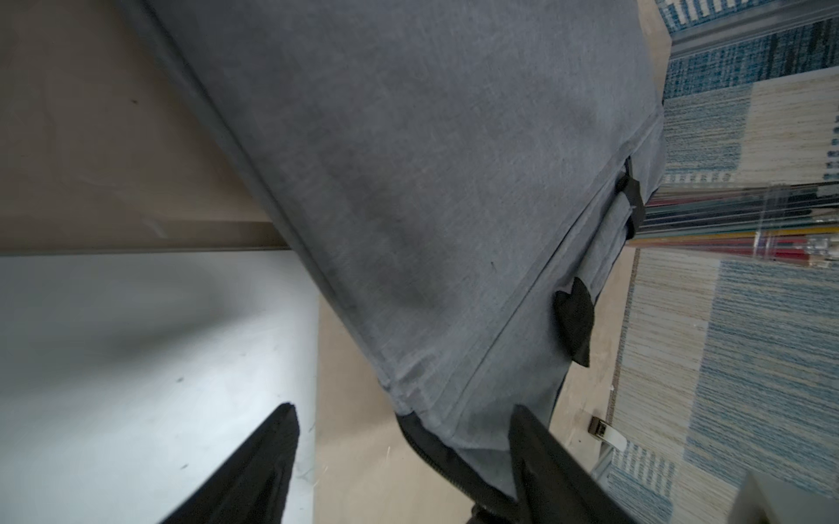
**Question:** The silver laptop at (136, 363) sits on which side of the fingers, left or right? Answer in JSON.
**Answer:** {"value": "left"}

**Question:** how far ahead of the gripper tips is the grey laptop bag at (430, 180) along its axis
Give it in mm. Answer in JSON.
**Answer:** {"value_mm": 55}

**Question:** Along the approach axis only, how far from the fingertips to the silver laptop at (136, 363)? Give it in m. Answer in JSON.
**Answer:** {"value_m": 0.013}

